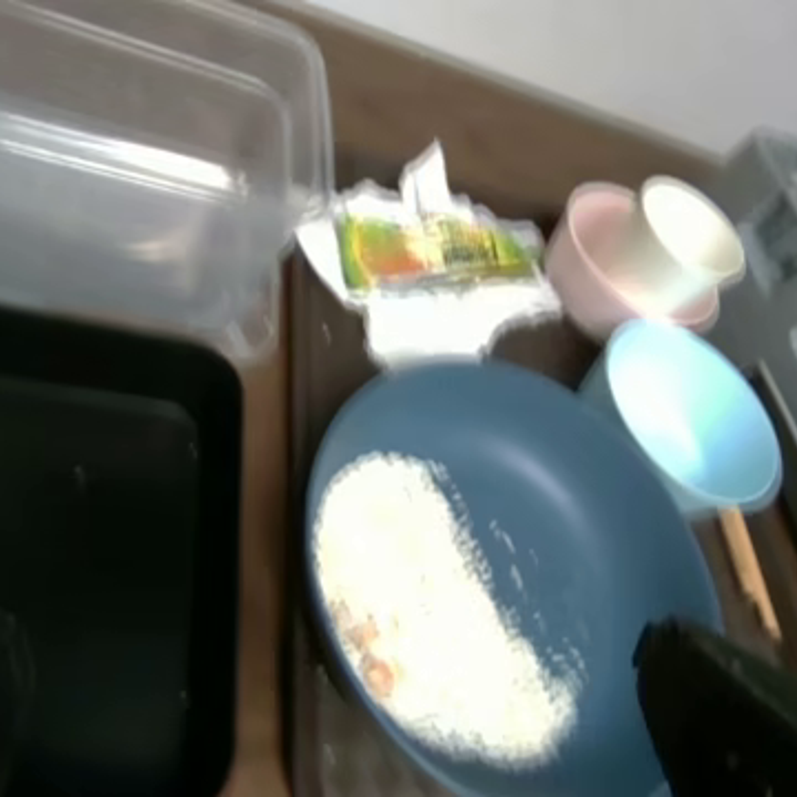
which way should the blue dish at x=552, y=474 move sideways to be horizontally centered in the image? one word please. left
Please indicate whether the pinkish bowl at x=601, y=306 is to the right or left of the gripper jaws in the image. right
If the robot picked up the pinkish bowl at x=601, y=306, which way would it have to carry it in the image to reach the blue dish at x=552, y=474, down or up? down
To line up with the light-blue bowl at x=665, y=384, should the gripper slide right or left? right
